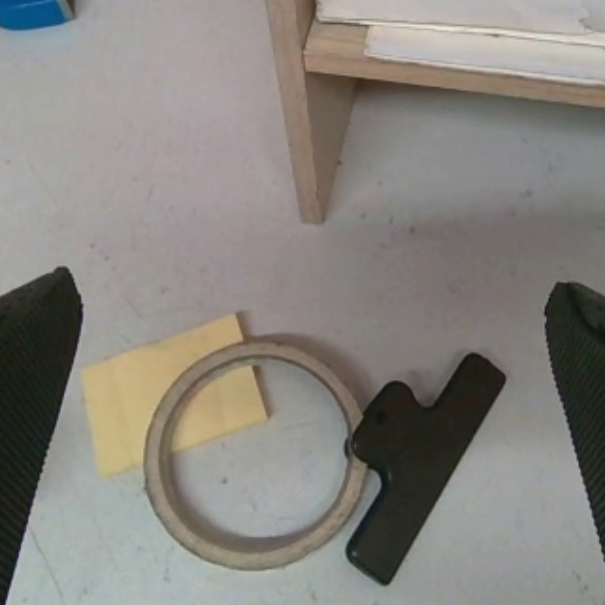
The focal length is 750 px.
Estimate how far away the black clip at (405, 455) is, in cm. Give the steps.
Real span ≈ 4.2 cm
Endpoints: (359, 428), (447, 479)
Span in pixels = √((447 − 359)² + (479 − 428)²) = 102 px
Depth = focal length × real span / span in pixels = 750 × 4.2 / 102 = 30.9 cm
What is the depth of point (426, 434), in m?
0.308
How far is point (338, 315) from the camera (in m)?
0.352
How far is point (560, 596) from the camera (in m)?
0.283
